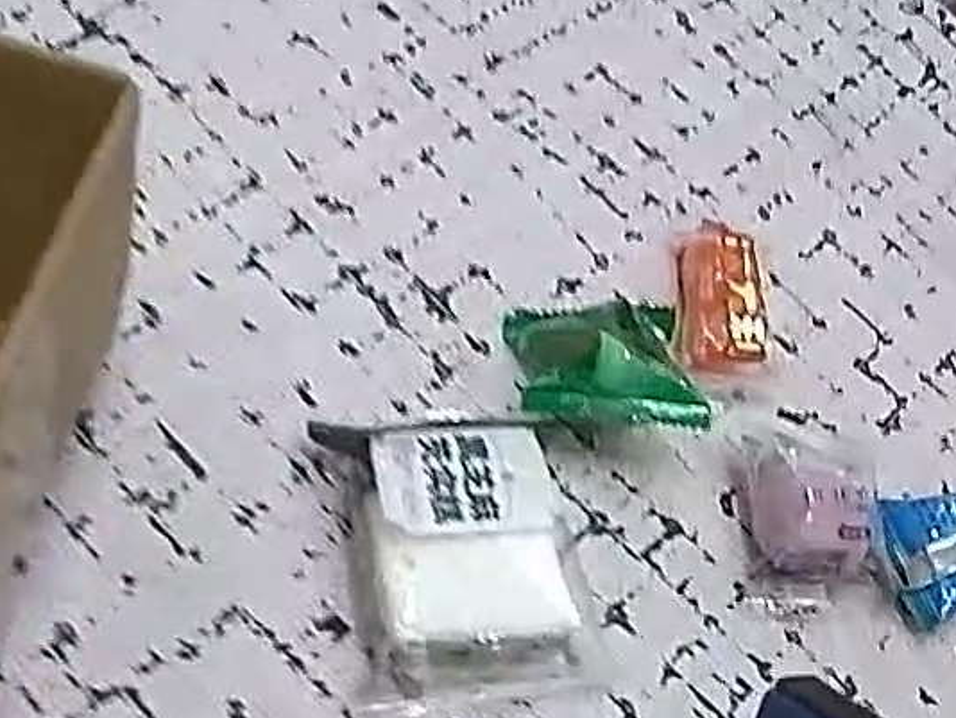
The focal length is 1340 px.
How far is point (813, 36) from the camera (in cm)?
55.0
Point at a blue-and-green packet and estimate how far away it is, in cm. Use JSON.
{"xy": [951, 548], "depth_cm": 36.7}
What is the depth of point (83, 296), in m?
0.289
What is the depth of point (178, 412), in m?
0.363
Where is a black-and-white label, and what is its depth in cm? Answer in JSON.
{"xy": [460, 482], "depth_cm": 34.3}
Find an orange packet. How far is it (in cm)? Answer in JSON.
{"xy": [727, 296], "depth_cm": 41.3}
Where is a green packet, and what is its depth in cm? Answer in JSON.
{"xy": [602, 364], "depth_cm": 36.8}
